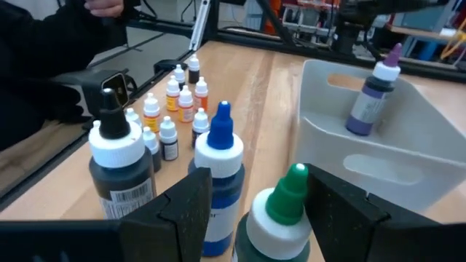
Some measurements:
<question>If the camera photo were rotated 360 degrees, which side of the green-topped bottle located at column 282, row 214 would the purple bottle located at column 370, row 92 appear on: left or right? Return JSON.</question>
<answer>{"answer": "right"}</answer>
<question>Suppose a lens blur is added that grows stronger with distance from the camera. Which of the blue bottle located at column 220, row 179 or the green-topped bottle located at column 282, row 214 would be more blurred? Return JSON.</question>
<answer>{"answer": "the blue bottle"}</answer>
<question>Sweeping your eyes across this photo in one direction, from which side, right or left, should you start so that the green-topped bottle located at column 282, row 214 is seen before the purple bottle located at column 370, row 92? Return JSON.</question>
<answer>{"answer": "left"}</answer>
<question>Does the purple bottle located at column 370, row 92 miss out on being the more distant of it and the blue bottle located at column 220, row 179 from the lens? Return JSON.</question>
<answer>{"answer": "no"}</answer>
